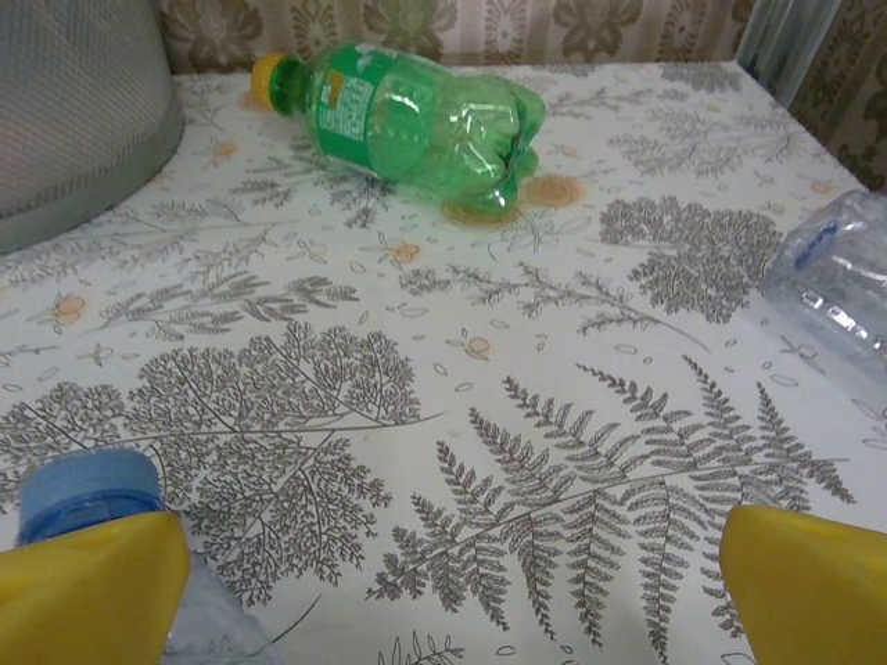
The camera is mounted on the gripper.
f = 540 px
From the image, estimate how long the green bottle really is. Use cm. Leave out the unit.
15.8

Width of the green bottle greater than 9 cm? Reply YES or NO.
NO

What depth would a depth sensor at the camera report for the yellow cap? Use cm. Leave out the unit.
28.6

